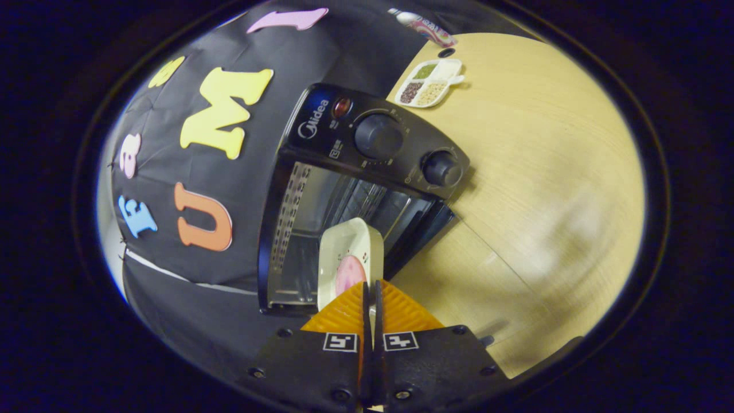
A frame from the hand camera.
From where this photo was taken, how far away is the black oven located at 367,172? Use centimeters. 14.3 cm
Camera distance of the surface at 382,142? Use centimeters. 11.3 cm
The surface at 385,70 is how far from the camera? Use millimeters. 452 mm
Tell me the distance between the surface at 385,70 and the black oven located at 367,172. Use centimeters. 59.1 cm
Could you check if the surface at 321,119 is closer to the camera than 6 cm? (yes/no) no
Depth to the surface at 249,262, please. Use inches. 28.2 in
